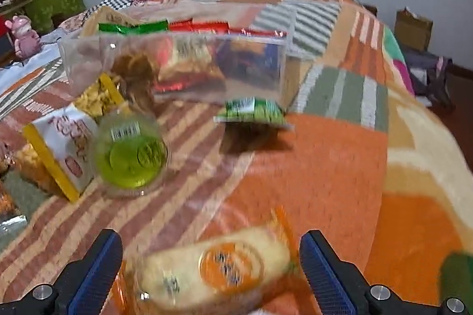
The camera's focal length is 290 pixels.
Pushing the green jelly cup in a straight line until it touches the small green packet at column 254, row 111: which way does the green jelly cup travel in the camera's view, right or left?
right
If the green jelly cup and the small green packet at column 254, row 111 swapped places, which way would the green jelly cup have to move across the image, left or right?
right
